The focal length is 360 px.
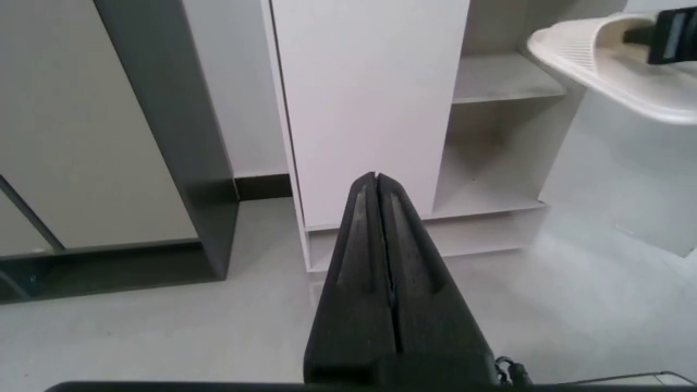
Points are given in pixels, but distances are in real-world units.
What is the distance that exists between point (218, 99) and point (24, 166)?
0.414 m

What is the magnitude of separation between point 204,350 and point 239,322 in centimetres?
8.8

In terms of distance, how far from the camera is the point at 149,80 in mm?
554

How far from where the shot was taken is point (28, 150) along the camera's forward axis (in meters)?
0.561

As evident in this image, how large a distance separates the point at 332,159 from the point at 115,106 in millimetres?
354

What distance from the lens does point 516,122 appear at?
34.56 inches

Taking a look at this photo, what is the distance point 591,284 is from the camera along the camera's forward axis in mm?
863

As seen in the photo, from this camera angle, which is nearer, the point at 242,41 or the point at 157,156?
the point at 157,156

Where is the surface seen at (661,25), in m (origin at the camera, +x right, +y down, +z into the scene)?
(0.304, -0.172, 0.338)

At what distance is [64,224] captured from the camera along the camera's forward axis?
2.208ft

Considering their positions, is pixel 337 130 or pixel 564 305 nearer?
pixel 337 130

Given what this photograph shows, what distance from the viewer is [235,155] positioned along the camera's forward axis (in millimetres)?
983

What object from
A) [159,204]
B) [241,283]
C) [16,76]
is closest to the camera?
[16,76]

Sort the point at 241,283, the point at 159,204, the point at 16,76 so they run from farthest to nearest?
the point at 241,283 > the point at 159,204 > the point at 16,76

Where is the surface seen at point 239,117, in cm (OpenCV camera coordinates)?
(-28.2, -21.9, 90.8)

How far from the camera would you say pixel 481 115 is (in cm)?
94.9

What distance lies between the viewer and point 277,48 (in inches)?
19.97

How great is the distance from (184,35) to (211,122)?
0.203 m

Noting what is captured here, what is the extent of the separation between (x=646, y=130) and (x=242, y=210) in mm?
931

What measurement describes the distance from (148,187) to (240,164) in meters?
0.378

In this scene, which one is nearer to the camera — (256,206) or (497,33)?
(497,33)

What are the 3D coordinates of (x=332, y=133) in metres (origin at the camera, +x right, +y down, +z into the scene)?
(-0.028, -0.120, 0.618)

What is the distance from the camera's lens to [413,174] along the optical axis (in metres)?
0.709
